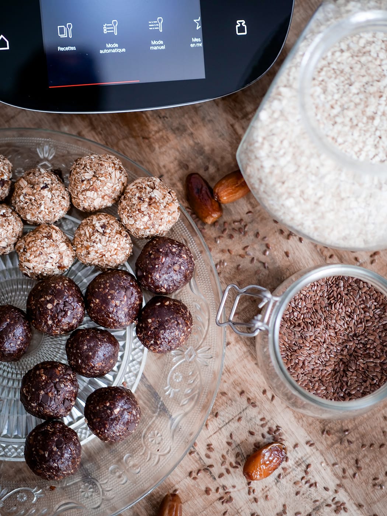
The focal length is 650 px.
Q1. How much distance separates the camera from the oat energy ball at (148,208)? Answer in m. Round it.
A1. Approximately 0.38 m.

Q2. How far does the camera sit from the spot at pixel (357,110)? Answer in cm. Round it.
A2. The spot at pixel (357,110) sits about 35 cm away.

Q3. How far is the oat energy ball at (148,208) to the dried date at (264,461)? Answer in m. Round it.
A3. My estimate is 0.19 m.

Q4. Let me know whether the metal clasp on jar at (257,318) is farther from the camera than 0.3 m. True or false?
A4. true

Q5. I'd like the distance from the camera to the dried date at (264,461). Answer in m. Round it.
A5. Depth: 0.43 m.

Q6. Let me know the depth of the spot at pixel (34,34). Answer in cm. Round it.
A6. I'd say 39 cm.

